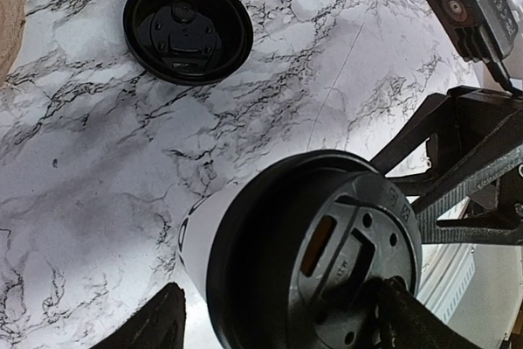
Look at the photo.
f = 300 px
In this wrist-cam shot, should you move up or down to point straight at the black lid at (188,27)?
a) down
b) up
b
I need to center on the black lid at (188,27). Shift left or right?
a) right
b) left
b
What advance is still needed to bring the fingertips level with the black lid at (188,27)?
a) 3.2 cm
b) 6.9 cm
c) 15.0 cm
c
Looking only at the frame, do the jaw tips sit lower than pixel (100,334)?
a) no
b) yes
a
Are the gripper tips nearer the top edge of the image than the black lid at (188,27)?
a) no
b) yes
a
